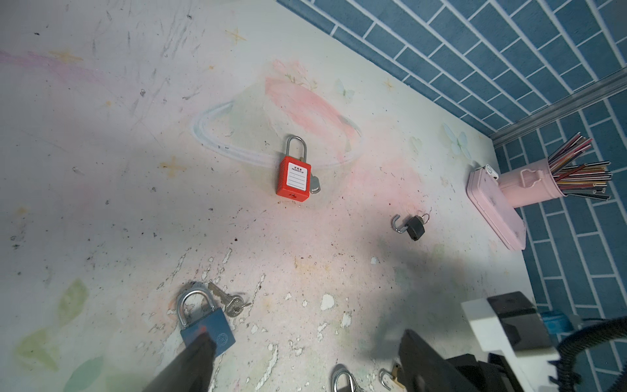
| depth at the blue padlock seen at <207, 328> | 20 cm |
| the blue padlock seen at <207, 328> sideways distance from gripper | 9 cm to the left |
